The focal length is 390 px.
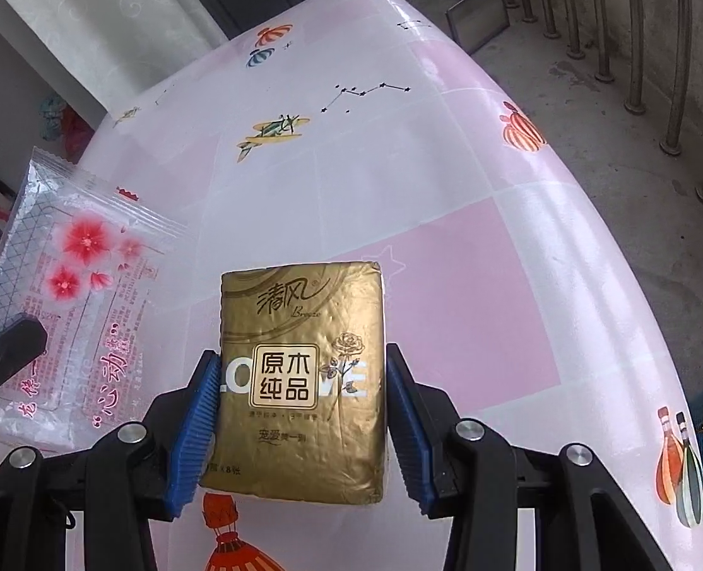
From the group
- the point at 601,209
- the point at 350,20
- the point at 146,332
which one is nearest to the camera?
the point at 146,332

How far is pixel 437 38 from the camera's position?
29.3 centimetres

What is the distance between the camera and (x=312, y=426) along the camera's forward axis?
0.098 metres

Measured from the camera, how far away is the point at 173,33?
703 mm

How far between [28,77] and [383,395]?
1.961m

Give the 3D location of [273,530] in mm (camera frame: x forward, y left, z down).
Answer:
(147, 31, 111)

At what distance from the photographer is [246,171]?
292 millimetres

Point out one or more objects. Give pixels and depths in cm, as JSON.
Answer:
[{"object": "gold tissue pack", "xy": [302, 383], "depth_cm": 10.3}]

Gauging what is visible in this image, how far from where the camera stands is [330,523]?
0.464 feet

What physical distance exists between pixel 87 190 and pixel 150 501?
5.31 inches

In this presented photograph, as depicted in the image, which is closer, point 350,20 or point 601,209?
point 350,20

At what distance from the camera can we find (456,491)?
6.7 cm

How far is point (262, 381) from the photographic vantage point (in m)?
0.103

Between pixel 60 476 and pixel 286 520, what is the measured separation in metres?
0.115

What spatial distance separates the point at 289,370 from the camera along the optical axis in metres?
0.104

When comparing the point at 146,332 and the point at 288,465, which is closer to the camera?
the point at 288,465

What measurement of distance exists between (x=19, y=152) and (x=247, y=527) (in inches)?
88.69

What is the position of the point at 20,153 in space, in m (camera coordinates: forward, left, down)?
(1.408, 1.727, -0.687)
